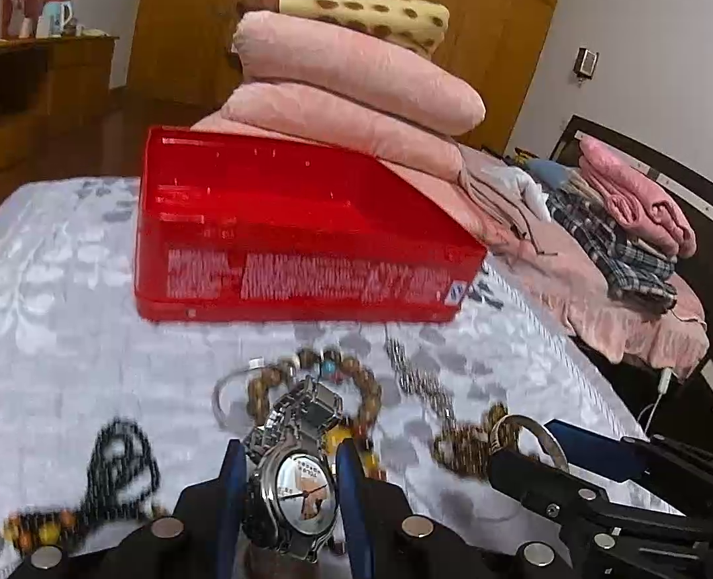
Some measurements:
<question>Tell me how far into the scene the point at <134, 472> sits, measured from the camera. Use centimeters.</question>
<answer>Around 13.5 cm</answer>
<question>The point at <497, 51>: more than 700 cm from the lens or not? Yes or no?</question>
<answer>No</answer>
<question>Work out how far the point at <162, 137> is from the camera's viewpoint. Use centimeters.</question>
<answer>Around 34.4 cm</answer>
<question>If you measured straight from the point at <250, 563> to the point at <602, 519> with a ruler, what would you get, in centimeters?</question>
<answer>Around 12.6 cm</answer>
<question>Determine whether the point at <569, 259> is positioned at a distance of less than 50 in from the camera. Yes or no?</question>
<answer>Yes</answer>
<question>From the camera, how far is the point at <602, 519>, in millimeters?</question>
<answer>Around 96 mm</answer>
